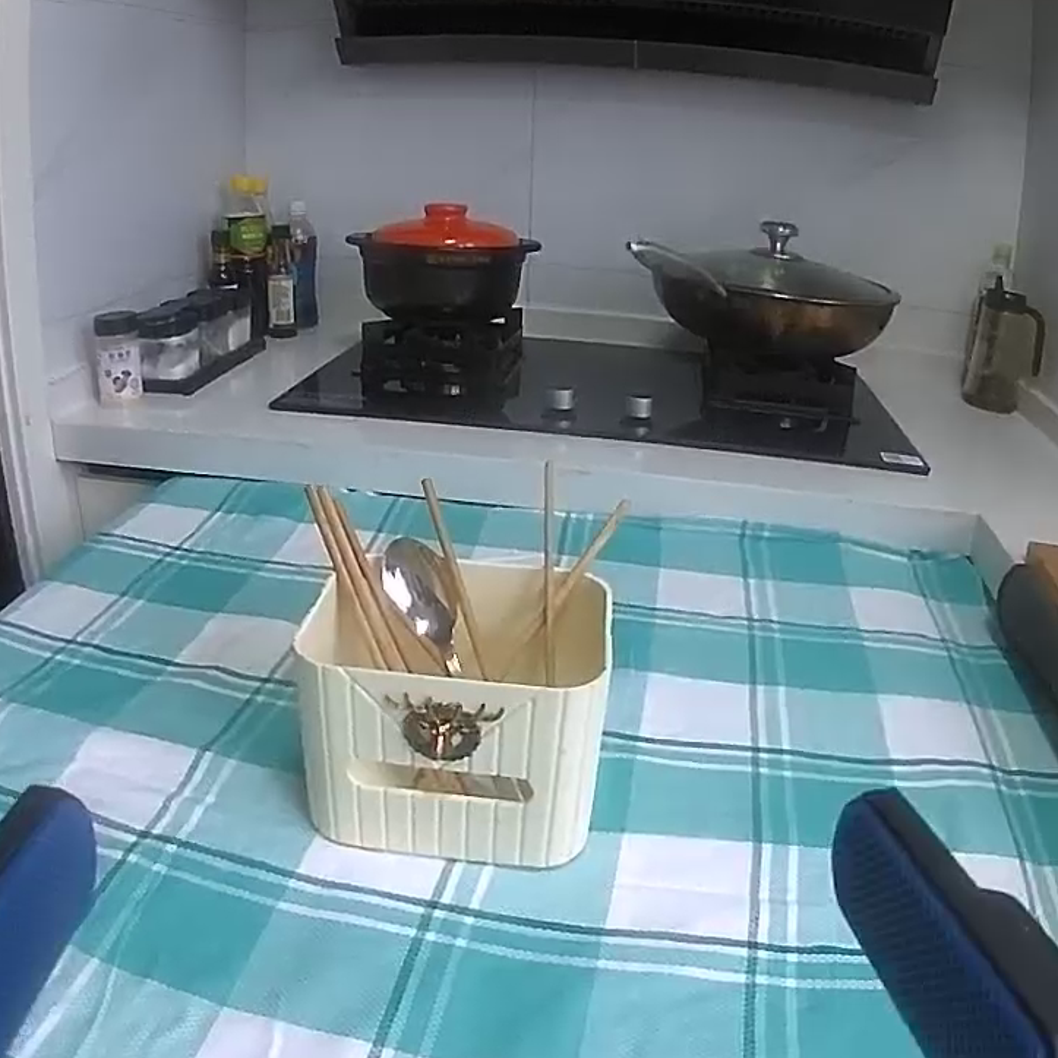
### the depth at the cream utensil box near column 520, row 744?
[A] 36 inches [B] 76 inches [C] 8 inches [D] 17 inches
D

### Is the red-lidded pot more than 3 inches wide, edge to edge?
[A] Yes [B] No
A

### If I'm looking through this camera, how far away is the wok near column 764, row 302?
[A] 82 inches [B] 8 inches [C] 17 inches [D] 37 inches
D

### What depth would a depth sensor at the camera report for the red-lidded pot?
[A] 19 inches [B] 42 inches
B

